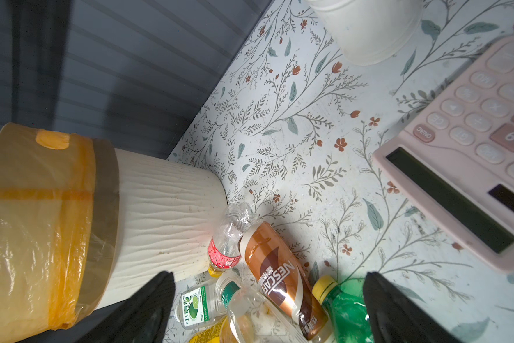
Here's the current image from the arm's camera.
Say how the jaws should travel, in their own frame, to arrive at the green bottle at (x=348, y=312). 3.4in to the right, 5.1in down, 2.3in forward
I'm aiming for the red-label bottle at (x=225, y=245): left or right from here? left
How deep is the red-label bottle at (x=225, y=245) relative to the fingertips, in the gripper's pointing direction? about 6.5in
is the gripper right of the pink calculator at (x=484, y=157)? no
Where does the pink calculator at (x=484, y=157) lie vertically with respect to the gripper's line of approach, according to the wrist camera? 1.1in up
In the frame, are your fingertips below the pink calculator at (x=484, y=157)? yes
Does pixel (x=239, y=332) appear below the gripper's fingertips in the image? yes
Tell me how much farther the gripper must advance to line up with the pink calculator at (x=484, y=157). about 3.1in
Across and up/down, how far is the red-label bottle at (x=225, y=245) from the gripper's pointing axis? 2.6in to the left, 5.8in down
